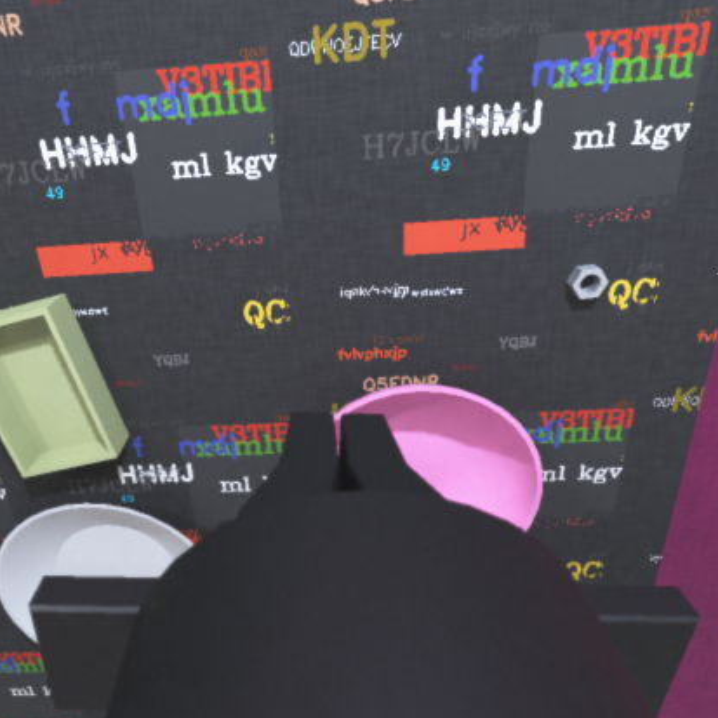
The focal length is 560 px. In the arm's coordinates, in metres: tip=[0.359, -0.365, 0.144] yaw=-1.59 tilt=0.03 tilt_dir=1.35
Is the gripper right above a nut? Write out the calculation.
Nut: at (593, 287)
Spot straight below the gripper: (323, 242)
Offset right in the image ≈ 0.146 m
Offset up in the image ≈ -0.021 m
Image right, in the arm's axes = (cos(yaw), sin(yaw)) = (cos(-1.59), sin(-1.59)) = (-0.019, -1.000)
Image up, in the arm's axes = (-sin(yaw), cos(yaw)) = (1.000, -0.019)
Move = offset right · image right + offset up · image up = 0.146 · (-0.019, -1.000) + (-0.021) · (1.000, -0.019) = (-0.024, -0.146) m
New position = tip + move = (0.359, -0.365) + (-0.024, -0.146) = (0.335, -0.511) m
Distance to move = √((-0.024)² + (-0.146)²) = 0.148 m
Lined up (within 0.02 m)? 0.148 ≥ 0.02, so no
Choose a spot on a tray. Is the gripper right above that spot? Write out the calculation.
Tray: at (40, 386)
Spot straight below the gripper: (323, 242)
Offset right in the image ≈ -0.171 m
Offset up in the image ≈ -0.092 m
Image right, in the arm's axes = (cos(yaw), sin(yaw)) = (cos(-1.59), sin(-1.59)) = (-0.019, -1.000)
Image up, in the arm's axes = (-sin(yaw), cos(yaw)) = (1.000, -0.019)
Move = offset right · image right + offset up · image up = -0.171 · (-0.019, -1.000) + (-0.092) · (1.000, -0.019) = (-0.089, 0.173) m
New position = tip + move = (0.359, -0.365) + (-0.089, 0.173) = (0.270, -0.192) m
Distance to move = √((-0.089)² + 0.173²) = 0.195 m
Lined up (within 0.02 m)? 0.195 ≥ 0.02, so no
